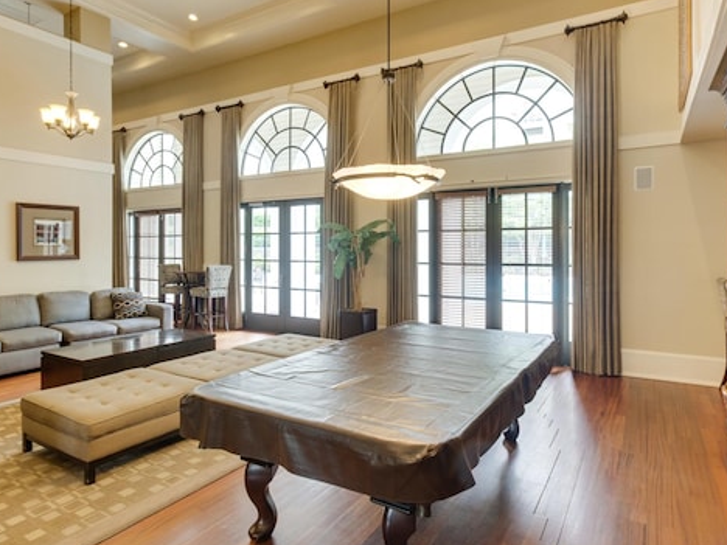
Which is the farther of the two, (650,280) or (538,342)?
(650,280)

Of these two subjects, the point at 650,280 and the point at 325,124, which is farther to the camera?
the point at 325,124

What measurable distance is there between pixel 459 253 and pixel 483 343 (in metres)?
3.06

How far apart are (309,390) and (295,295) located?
5.72 meters

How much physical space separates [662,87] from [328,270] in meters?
4.70

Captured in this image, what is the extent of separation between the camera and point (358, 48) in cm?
697

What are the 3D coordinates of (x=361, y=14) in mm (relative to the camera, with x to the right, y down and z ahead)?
(-27, -3667, 6705)

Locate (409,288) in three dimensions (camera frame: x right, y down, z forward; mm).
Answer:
(625, 213, 6329)

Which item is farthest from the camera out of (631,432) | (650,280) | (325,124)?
(325,124)

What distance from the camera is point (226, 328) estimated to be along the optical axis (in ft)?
26.9

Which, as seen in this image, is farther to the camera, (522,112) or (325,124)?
(325,124)

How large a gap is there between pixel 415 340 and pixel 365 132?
172 inches

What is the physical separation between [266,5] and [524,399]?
696cm

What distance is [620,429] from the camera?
3548 millimetres

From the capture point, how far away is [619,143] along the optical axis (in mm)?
5077

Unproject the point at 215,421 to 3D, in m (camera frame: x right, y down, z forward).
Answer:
(-0.63, 0.64, 2.01)

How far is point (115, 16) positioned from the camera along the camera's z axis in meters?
7.02

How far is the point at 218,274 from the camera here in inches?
304

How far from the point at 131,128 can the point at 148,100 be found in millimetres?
675

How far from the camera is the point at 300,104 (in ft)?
24.9

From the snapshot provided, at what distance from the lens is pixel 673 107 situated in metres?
4.83

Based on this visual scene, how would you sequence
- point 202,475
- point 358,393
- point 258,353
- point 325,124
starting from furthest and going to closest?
point 325,124 → point 258,353 → point 202,475 → point 358,393

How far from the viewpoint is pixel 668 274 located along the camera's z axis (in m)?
4.92
